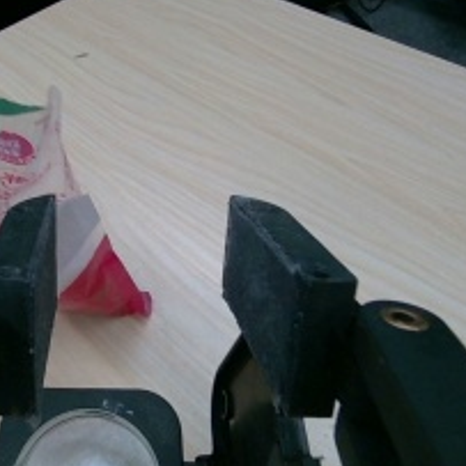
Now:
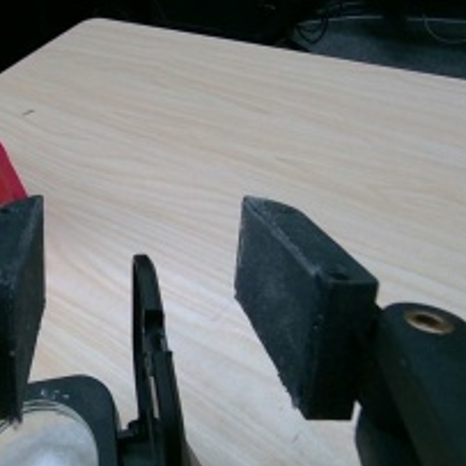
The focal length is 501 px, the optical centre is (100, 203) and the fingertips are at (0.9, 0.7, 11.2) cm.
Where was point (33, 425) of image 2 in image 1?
[82, 428]
